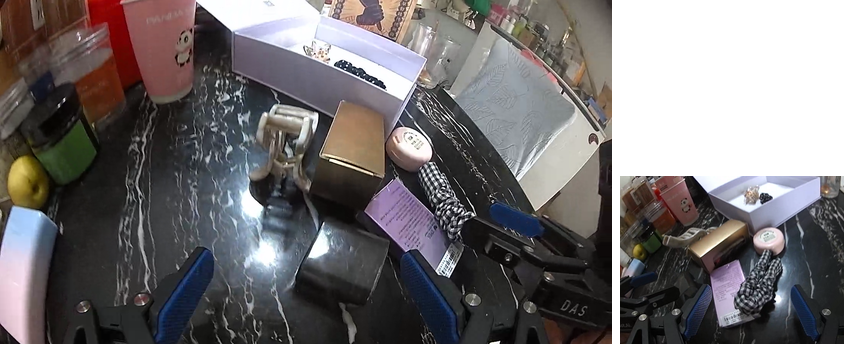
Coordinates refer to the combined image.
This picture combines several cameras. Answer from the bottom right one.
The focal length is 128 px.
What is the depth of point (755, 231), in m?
0.219
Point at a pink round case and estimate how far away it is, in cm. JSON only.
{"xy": [769, 239], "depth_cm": 19.5}
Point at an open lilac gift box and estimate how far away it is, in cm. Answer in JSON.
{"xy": [805, 196], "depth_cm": 24.8}
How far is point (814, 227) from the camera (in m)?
0.219
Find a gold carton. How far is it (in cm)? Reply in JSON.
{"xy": [716, 244], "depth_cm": 18.2}
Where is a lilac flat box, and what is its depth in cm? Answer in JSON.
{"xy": [727, 289], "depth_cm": 16.2}
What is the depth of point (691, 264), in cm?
23.7
